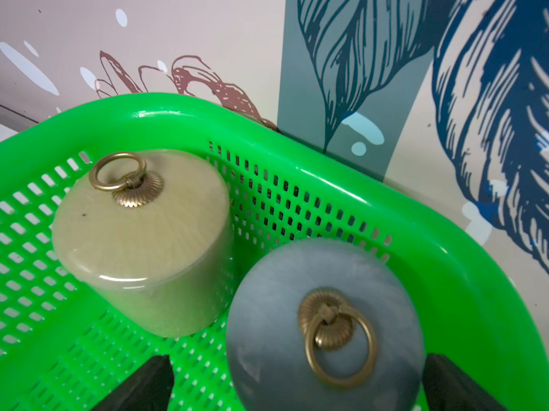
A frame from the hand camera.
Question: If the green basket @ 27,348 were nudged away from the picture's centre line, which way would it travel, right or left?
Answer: left

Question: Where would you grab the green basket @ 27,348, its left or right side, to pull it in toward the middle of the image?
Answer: right

